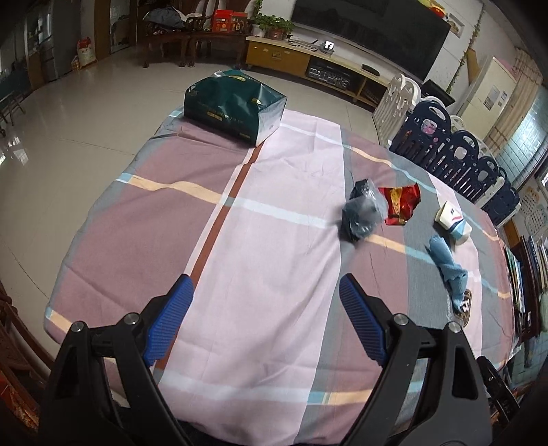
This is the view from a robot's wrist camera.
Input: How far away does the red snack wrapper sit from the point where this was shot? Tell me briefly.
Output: About 28.9 centimeters.
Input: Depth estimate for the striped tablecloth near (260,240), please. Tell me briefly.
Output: Roughly 23.0 centimeters.
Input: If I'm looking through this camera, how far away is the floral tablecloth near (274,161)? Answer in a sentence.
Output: I can't find the floral tablecloth in this picture.
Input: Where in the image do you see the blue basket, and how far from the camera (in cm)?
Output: I can't see the blue basket here.
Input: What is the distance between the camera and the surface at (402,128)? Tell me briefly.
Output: Depth: 112.6 centimeters.
